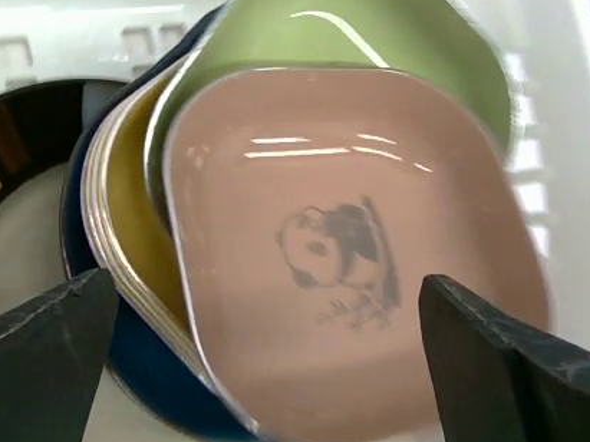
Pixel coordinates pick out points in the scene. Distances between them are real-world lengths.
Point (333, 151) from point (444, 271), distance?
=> 6.5 cm.
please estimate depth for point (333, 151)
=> 21.5 cm.
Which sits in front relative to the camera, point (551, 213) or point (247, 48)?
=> Point (247, 48).
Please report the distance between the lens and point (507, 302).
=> 22.0 cm.
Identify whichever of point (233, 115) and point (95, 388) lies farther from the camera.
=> Point (233, 115).
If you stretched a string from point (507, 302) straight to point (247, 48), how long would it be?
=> 14.1 cm.
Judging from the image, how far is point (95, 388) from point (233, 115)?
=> 10.1 cm.
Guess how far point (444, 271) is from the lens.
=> 22.3 cm.
